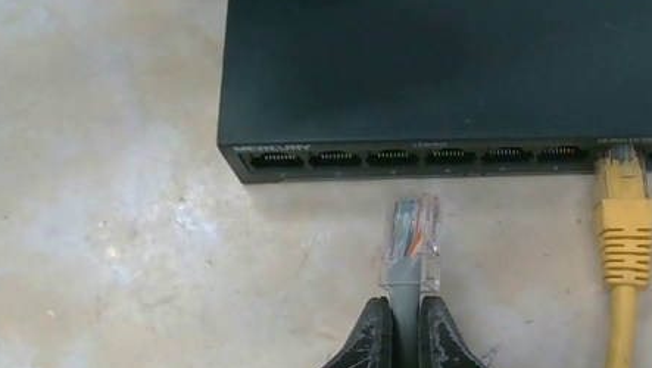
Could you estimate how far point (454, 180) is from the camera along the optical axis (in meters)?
0.17

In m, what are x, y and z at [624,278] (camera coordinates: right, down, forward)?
(0.072, 0.023, 0.143)

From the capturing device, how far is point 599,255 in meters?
0.16

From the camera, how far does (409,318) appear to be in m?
0.13

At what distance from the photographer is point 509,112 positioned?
150mm

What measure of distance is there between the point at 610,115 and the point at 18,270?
154 mm

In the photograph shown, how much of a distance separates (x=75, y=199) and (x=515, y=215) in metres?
0.12

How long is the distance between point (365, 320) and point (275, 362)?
42 millimetres

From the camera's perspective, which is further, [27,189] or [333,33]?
[27,189]

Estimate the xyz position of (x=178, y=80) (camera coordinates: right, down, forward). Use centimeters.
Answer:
(-4.1, -2.9, 19.3)

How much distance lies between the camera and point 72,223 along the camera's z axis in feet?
0.59

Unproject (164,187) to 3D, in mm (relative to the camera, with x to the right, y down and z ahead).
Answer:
(-42, 1, 180)

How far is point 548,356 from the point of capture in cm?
15.0

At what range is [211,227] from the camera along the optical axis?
0.570 feet

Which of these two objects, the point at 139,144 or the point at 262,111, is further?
the point at 139,144

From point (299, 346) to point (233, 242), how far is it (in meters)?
0.03

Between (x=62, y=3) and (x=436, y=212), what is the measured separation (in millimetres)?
135

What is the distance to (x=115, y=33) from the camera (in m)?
0.20

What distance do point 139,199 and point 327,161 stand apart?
5.4 cm

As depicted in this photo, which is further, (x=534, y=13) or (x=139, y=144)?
(x=139, y=144)

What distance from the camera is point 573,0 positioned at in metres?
0.16
